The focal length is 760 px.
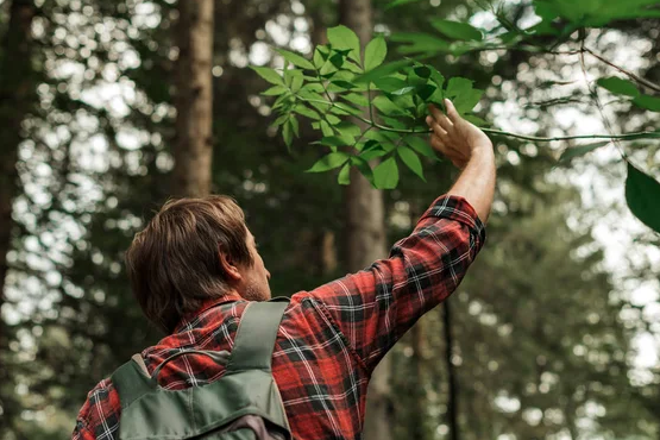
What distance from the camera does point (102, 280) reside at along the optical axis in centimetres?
886

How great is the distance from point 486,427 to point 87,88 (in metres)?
14.4

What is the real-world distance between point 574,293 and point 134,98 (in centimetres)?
1649

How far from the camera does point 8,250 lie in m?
9.37

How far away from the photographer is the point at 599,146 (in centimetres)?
145

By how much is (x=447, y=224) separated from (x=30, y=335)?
1013 cm

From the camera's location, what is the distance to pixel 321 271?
34.6ft

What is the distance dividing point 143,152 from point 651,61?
6.26m

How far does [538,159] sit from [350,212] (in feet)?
10.9

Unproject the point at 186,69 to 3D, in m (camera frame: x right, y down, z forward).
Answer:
(-1.03, -1.08, 5.46)

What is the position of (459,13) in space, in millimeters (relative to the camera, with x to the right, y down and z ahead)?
(1743, -2775, 10258)

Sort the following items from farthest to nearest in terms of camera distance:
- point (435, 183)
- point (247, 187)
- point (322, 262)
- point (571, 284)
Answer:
point (571, 284)
point (322, 262)
point (247, 187)
point (435, 183)

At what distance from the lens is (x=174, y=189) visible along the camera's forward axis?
5.28 m

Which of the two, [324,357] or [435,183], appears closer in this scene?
[324,357]

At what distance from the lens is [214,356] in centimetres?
169

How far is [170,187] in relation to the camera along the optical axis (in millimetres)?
5407

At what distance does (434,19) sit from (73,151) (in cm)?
924

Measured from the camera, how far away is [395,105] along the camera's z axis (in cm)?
192

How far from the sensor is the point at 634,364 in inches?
661

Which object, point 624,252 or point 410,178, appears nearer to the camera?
point 410,178

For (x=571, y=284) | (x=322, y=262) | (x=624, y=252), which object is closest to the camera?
(x=322, y=262)

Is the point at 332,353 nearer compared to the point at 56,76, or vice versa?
the point at 332,353

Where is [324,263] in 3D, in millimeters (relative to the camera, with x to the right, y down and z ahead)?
(-97, 707, 12404)
